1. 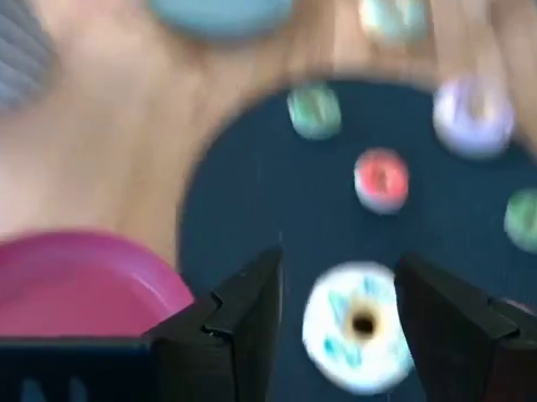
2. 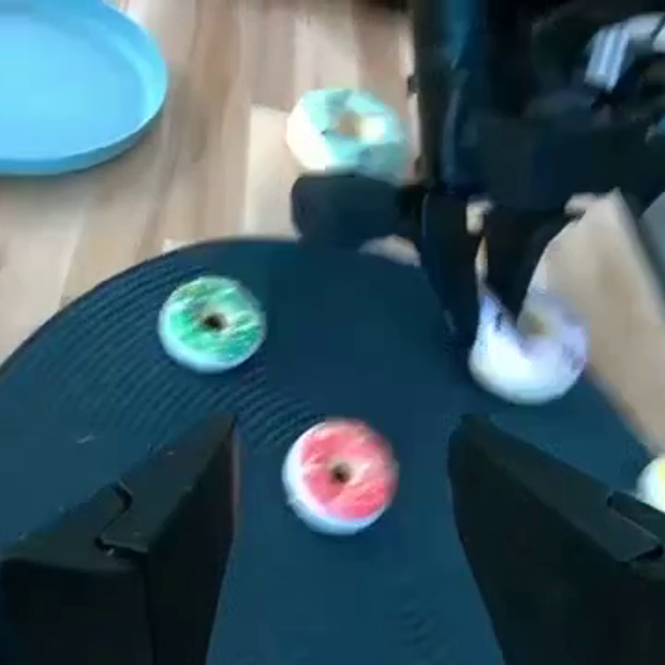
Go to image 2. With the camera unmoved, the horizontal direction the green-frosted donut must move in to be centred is right.
